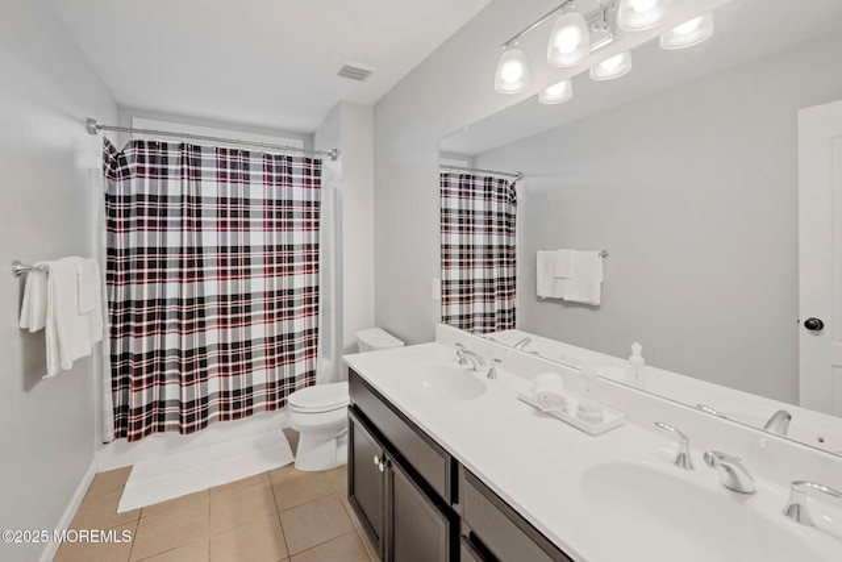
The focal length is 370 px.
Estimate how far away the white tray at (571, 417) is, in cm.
110.5
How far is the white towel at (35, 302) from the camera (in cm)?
145.4
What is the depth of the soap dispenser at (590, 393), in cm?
114.1
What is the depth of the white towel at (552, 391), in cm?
121.6
